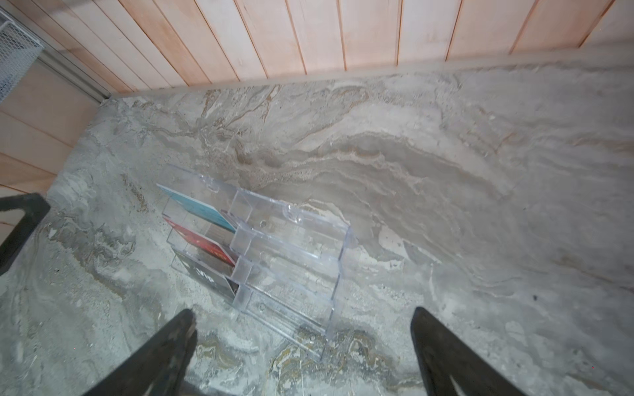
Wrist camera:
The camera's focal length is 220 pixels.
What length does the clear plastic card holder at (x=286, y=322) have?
About 10.3 cm.
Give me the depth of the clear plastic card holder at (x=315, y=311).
About 22.6 cm.
